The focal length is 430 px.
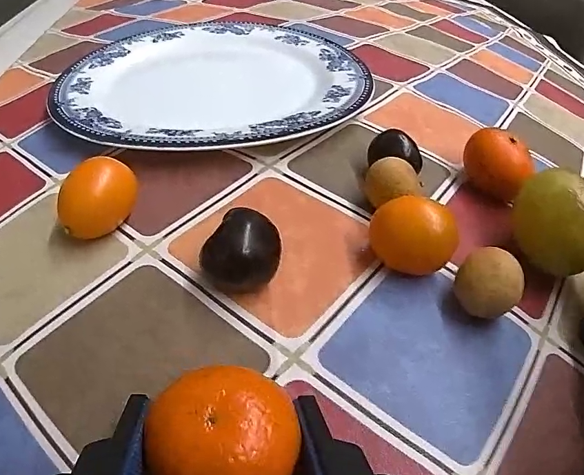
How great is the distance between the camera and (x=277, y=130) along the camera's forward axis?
211 mm

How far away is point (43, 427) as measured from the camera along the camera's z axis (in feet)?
0.355

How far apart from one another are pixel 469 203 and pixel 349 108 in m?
0.084

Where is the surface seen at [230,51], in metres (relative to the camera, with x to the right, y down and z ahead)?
(-0.044, -0.152, 0.318)

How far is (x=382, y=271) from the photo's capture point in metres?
0.168

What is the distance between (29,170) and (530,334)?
0.261 metres

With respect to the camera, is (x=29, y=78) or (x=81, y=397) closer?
(x=81, y=397)

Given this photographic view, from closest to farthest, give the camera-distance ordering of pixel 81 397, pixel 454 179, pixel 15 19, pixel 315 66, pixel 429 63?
1. pixel 81 397
2. pixel 454 179
3. pixel 315 66
4. pixel 429 63
5. pixel 15 19

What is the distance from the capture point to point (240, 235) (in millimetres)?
143

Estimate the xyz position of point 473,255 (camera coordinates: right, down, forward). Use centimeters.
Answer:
(7.0, 0.5, 15.4)

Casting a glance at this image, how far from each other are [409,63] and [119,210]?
0.288 metres

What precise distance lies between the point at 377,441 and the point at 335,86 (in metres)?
0.216

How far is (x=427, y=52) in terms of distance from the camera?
1.226 feet

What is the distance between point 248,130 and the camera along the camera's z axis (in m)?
0.215

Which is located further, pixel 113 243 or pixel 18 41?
pixel 18 41

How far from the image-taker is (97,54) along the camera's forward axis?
29.3cm

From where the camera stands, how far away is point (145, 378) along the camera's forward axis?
12.6 cm

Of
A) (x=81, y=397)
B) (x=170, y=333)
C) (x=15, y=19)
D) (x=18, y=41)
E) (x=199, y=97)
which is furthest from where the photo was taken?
(x=15, y=19)

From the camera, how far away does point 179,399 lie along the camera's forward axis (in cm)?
8.8

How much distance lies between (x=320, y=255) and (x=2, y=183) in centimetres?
17.6

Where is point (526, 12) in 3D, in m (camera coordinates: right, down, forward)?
(0.491, -0.467, 0.680)

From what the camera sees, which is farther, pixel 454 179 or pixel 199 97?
pixel 199 97

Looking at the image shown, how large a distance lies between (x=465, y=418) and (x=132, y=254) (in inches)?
5.56
